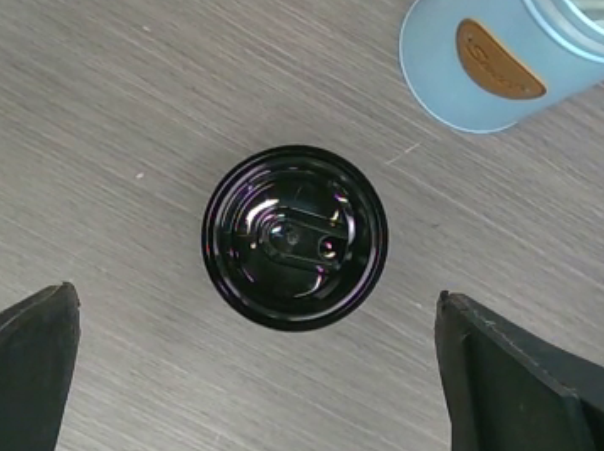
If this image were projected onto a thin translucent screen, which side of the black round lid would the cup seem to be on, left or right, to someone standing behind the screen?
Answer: Left.
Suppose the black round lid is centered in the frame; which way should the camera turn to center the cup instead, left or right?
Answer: Right.
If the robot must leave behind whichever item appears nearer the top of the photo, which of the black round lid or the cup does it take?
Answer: The black round lid.
